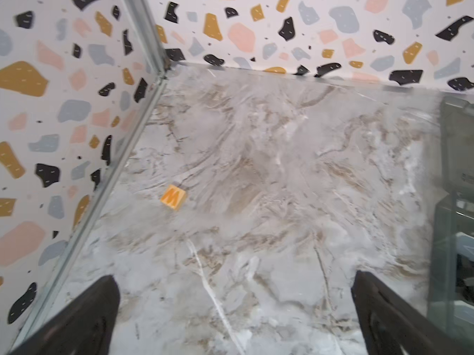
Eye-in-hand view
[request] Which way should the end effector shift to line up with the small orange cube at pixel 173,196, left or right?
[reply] left
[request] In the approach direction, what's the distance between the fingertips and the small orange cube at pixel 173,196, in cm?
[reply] 24.1 centimeters
